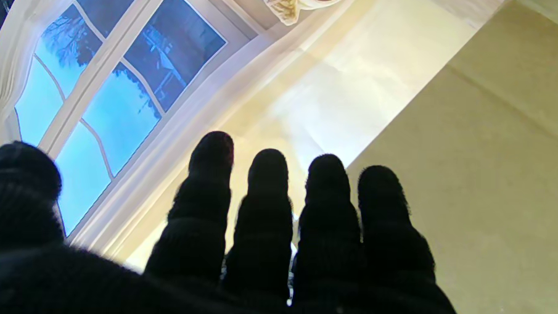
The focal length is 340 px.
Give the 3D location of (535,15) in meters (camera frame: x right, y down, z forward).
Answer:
(0.151, -0.084, 0.208)

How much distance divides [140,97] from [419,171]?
0.694 meters

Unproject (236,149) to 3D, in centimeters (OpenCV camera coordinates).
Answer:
(-8.9, -1.7, 68.8)

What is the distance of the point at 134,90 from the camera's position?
0.768 meters

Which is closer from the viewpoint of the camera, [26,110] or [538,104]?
[538,104]

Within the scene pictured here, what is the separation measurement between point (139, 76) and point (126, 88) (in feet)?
0.165

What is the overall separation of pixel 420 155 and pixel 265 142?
1.526 ft

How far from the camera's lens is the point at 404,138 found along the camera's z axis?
235 millimetres

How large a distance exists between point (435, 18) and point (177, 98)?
1.706 feet

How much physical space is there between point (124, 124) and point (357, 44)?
1.822 ft

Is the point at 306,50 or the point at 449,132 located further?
the point at 306,50

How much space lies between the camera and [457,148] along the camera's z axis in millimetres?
222

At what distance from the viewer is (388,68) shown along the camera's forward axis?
0.628m

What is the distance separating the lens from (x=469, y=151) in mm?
219

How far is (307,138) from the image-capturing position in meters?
0.663

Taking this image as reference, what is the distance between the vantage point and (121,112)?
2.559 feet

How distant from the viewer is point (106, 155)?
79.0 cm

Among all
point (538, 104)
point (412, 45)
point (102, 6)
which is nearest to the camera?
point (538, 104)

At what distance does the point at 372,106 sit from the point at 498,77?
0.424 metres

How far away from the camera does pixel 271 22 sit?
0.693 m

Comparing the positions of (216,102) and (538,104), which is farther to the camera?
(216,102)

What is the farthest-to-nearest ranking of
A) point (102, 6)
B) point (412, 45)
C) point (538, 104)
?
point (102, 6) → point (412, 45) → point (538, 104)

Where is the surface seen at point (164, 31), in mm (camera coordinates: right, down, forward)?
(-265, -292, 739)
